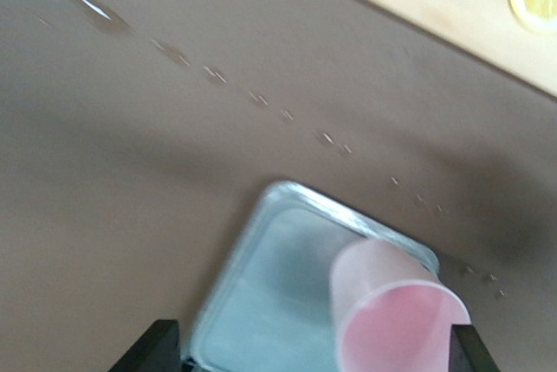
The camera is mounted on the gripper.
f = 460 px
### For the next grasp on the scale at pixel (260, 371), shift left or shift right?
With respect to the fingers, the scale at pixel (260, 371) is located on the left.

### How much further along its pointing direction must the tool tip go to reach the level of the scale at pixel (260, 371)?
The gripper's remaining advance to be level with the scale at pixel (260, 371) is 166 mm.

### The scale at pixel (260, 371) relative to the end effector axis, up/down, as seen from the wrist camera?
The gripper's vertical error to the scale at pixel (260, 371), expressed in its own frame, is 98 mm down.

